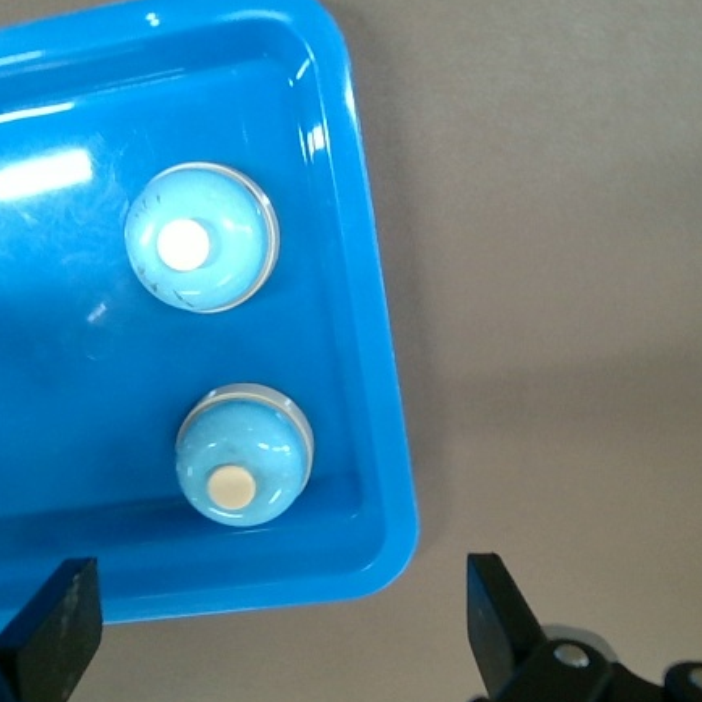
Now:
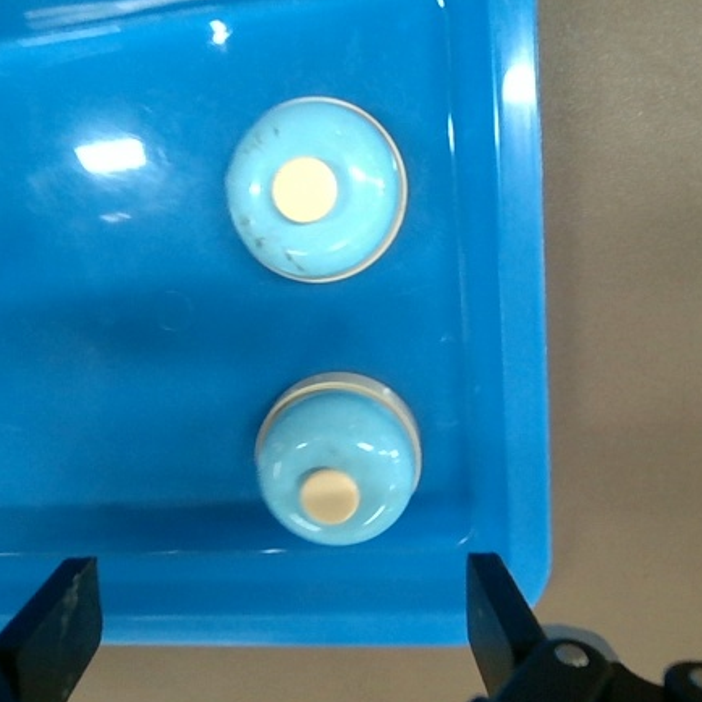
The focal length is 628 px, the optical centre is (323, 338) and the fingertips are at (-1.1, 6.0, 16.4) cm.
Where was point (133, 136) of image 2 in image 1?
[49, 201]
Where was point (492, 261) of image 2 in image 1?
[345, 285]
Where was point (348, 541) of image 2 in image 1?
[256, 521]
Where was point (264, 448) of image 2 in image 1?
[180, 452]
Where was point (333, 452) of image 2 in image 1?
[232, 451]
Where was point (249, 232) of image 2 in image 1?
[146, 279]
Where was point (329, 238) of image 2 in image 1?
[210, 279]
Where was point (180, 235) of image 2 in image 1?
[95, 280]
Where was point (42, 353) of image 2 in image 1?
out of view
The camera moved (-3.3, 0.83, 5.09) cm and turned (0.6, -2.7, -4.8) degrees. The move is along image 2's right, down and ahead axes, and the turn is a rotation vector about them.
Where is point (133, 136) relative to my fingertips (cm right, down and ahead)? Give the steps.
Match in image 1: (49, 201)
Lens distortion: small
With the camera's turn undone = (49, 201) rotated by (-0.6, 2.7, 4.8) degrees = (96, 190)
Shift in y = 190 - 136 = 54 px
Pixels from centre = 190 - 338 = -148 px
Depth = (focal length * move down - pixels from centre * move ahead) / shift = (628 * 0.83 - (-148) * 5.09) / 54 = (521.24 - (-753.32)) / 54 = 1274.56 / 54 = 23.6 cm
Right of the camera = (x - centre x) * depth / focal length = (133 - 323) * 23.6 / 628 = -7.1 cm
Down from the camera = (y - centre y) * depth / focal length = (136 - 338) * 23.6 / 628 = -7.6 cm
Offset = (right, down, depth) - fingertips = (-7.1, -7.6, 23.6) - (-1.1, 6.0, 16.4) = (-6.0, -13.6, 7.2) cm
Between the fingers? no
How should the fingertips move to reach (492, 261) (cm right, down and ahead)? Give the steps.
Match in image 1: (345, 285)
Lens distortion: small
With the camera's turn undone = (345, 285) rotated by (-0.6, 2.7, 4.8) degrees = (379, 295)
Shift in x = 379 - 492 = -113 px
Pixels from centre = 379 - 323 = 56 px
Depth = (focal length * move right - pixels from centre * move ahead) / shift = (628 * (-3.3) - 56 * 5.09) / (-113) = (-2072.4 - 285.04) / (-113) = -2357.44 / (-113) = 20.9 cm
Right of the camera = (x - centre x) * depth / focal length = (492 - 323) * 20.9 / 628 = 5.6 cm
Down from the camera = (y - centre y) * depth / focal length = (261 - 338) * 20.9 / 628 = -2.6 cm
Offset = (right, down, depth) - fingertips = (5.6, -2.6, 20.9) - (-1.1, 6.0, 16.4) = (6.7, -8.6, 4.5) cm
Between the fingers? no
